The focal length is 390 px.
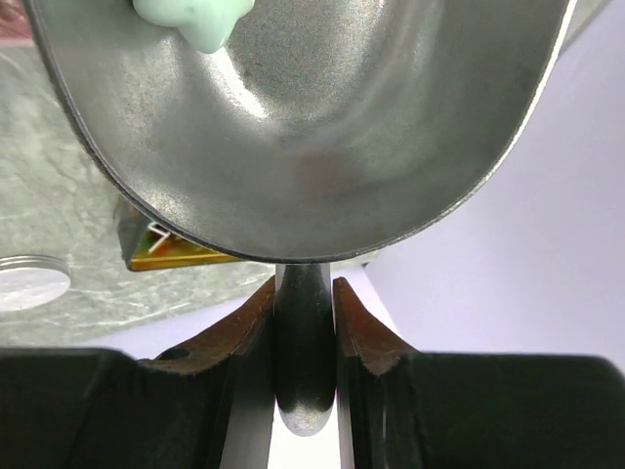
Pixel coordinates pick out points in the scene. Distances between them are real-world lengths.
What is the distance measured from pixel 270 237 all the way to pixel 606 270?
521 mm

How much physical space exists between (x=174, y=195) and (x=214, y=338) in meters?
0.039

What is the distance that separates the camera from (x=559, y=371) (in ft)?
0.107

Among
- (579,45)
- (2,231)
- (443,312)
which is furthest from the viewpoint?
(443,312)

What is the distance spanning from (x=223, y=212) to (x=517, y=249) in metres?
0.565

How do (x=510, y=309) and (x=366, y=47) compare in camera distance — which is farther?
(x=510, y=309)

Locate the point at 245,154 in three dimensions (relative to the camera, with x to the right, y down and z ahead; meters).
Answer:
(-0.023, -0.024, 0.117)

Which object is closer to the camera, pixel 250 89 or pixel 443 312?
pixel 250 89

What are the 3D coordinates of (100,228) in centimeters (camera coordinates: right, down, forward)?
(-20.8, -0.4, 36.0)

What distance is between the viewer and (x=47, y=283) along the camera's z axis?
0.377 meters

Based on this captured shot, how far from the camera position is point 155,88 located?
0.099 meters

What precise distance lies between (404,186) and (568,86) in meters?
0.497

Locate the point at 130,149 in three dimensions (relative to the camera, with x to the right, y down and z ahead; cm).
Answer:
(-4.6, -2.0, 9.2)

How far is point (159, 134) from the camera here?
0.100 metres

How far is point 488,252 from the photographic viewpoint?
61.1 cm

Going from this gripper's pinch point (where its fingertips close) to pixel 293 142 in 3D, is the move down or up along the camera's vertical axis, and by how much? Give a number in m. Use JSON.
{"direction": "up", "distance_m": 0.047}

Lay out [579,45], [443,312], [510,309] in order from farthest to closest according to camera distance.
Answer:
[443,312], [510,309], [579,45]

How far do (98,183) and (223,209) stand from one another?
25.9 cm

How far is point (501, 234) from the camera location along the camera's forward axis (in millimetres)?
589

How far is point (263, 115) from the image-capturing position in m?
0.120

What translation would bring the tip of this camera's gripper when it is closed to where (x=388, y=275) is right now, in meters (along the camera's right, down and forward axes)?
(0.147, 0.070, 0.654)

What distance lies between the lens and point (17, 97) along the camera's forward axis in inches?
9.02

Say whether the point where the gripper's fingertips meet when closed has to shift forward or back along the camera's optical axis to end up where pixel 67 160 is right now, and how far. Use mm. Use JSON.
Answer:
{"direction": "forward", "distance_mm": 133}

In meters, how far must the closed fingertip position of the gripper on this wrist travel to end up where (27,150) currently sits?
0.238

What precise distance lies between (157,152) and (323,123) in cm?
5.2

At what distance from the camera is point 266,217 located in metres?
0.113

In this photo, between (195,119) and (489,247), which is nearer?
(195,119)
